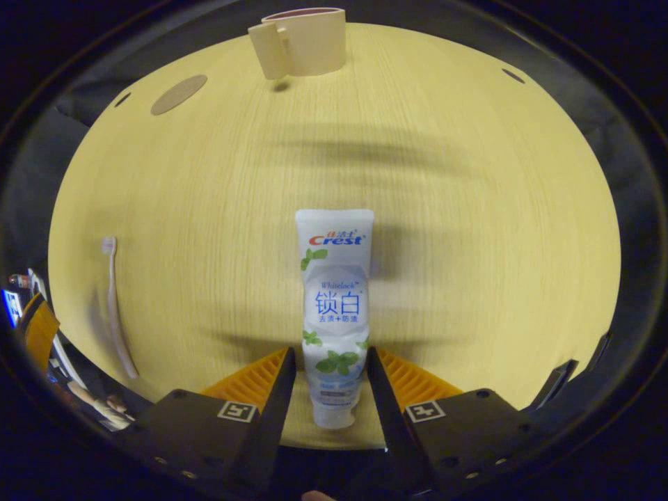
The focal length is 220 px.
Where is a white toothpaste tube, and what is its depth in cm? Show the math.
Location: (335, 299)
Opposite edges: (303, 319), (367, 320)
Apparent size = √((367 - 303)² + (320 - 319)²) = 64 px
True size ≈ 3.4 cm
Depth = focal length · true size / apparent size = 220 · 3.4 / 64 = 11.7 cm
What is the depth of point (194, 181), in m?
0.15
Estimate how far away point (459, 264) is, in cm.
13.3
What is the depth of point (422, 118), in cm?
14.3
